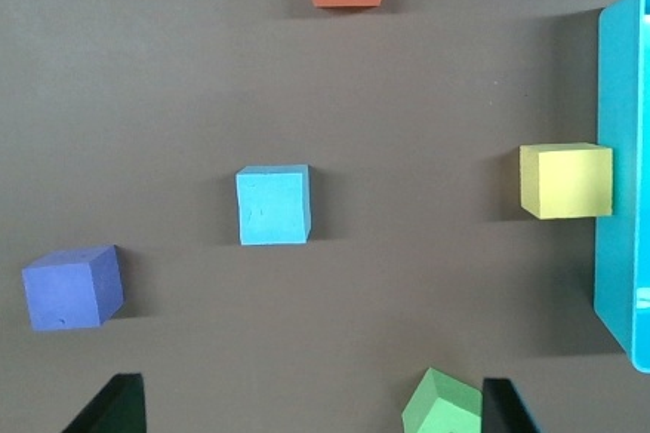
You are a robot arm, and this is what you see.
Cropping steadily from the left border, which object starts losing pixels first: the blue block seen at 71,286 or the cube seen at 564,178? the blue block
If things can only be pushed rightward in the camera's view, which of the cube seen at 564,178 or the blue block seen at 71,286 should be pushed to widen the gap between them? the cube
Suppose the image is rotated 180 degrees. Which of the cube seen at 564,178 or the blue block seen at 71,286 would end up nearer the top edge? the blue block
